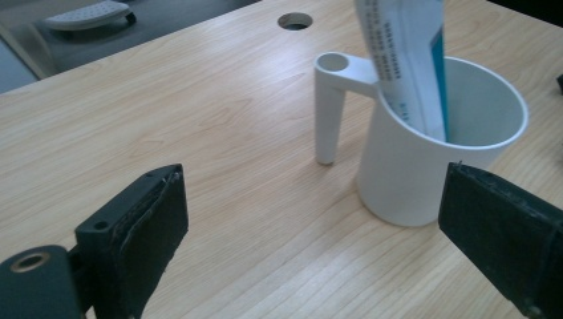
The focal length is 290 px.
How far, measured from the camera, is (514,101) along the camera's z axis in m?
0.155

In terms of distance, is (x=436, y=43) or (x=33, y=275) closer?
(x=33, y=275)

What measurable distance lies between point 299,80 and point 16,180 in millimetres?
288

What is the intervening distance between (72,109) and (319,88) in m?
0.283

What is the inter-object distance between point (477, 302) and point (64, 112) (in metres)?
0.408

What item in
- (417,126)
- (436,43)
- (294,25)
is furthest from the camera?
(294,25)

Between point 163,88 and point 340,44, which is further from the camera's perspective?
point 340,44

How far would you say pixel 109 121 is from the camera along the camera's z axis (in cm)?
29.8

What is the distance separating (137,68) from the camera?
1.160 feet

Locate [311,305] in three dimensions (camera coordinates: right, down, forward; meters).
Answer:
(0.019, 0.093, 0.184)

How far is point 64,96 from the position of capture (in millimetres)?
328

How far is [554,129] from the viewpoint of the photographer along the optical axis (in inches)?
10.46

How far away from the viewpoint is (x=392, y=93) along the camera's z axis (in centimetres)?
15.0

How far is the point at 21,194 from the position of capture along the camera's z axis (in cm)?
24.7

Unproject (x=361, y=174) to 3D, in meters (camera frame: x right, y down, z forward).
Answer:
(0.060, 0.011, 0.215)

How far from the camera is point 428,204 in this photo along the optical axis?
181 mm

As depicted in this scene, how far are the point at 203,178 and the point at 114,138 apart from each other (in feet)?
0.358

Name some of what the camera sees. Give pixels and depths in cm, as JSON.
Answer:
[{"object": "toothpaste tube", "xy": [404, 60], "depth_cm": 13.7}, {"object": "slim handle post", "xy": [328, 109], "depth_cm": 19.8}]
